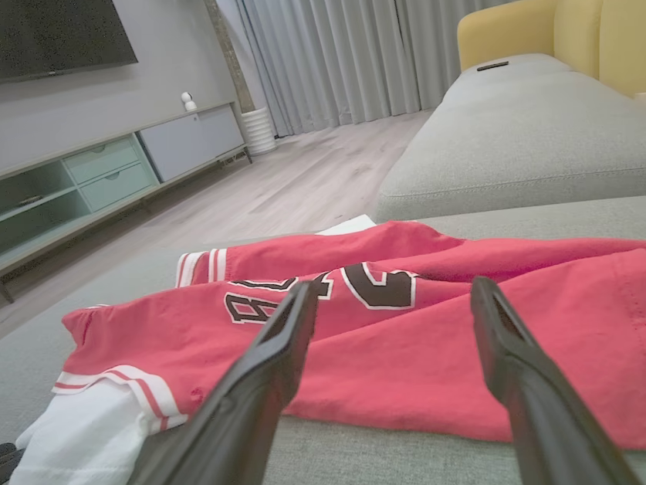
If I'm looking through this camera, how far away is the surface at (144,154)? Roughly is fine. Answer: ~2.5 metres
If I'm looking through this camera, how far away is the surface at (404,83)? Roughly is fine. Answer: ~3.6 metres
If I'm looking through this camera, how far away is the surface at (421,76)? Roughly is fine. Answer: ~3.6 metres
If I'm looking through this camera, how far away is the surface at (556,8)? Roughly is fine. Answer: ~2.1 metres
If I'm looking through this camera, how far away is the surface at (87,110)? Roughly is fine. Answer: ~2.5 metres
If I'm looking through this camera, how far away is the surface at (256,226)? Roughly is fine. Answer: ~1.8 metres
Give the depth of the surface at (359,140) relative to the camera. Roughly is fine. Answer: ~3.0 metres
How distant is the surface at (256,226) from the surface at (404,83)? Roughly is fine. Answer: ~2.6 metres
